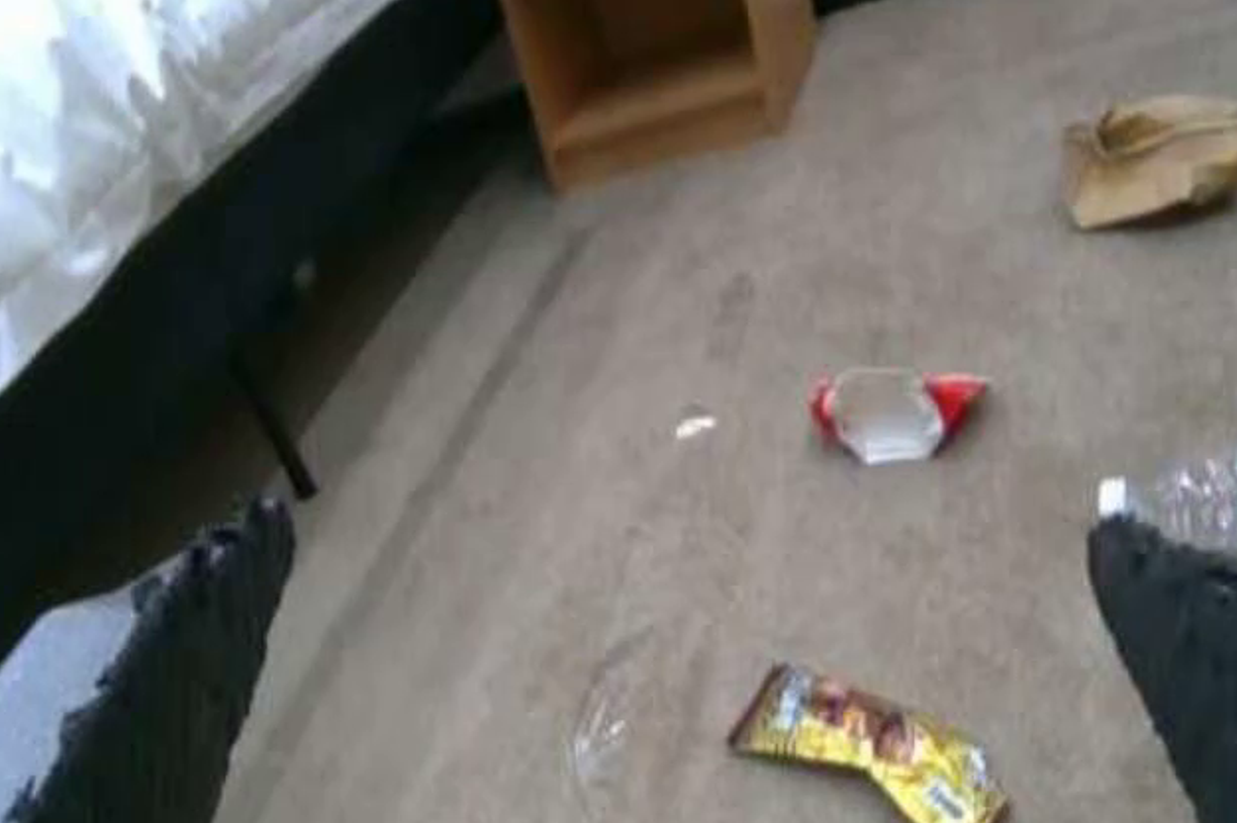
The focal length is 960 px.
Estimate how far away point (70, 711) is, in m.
0.083
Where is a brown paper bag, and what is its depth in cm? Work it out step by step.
Pixel: (1156, 155)
Endpoints: (1156, 97), (1178, 205)
Apparent size = √((1178 - 1156)² + (205 - 97)²) = 110 px
Physical size ≈ 10.3 cm
Depth = focal length · physical size / apparent size = 960 · 10.3 / 110 = 89.9 cm
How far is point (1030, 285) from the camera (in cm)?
98.2
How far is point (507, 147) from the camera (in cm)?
193.7
